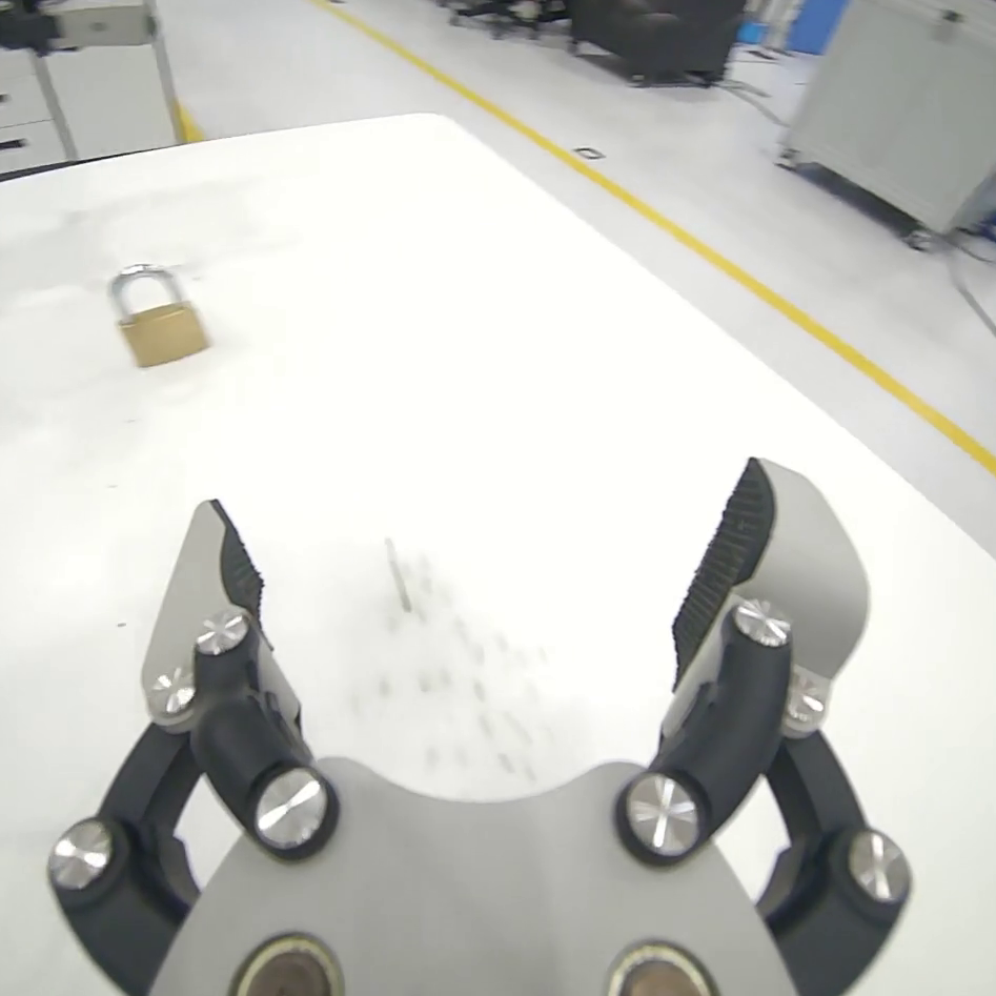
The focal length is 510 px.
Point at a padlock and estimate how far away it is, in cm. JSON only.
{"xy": [162, 333], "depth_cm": 30.4}
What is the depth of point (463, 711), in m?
0.211
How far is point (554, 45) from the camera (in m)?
3.425
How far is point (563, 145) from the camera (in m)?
2.376
